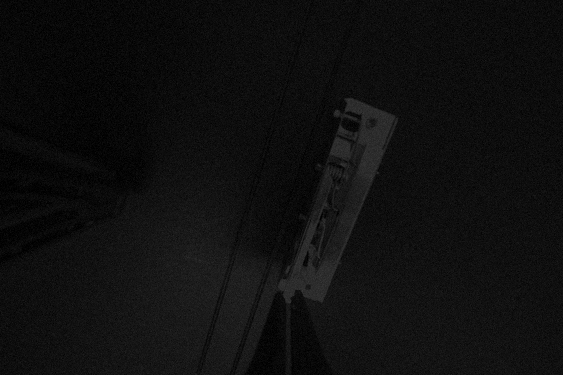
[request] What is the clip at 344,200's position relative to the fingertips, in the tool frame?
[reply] right by 30 millimetres; up by 34 millimetres; forward by 27 millimetres
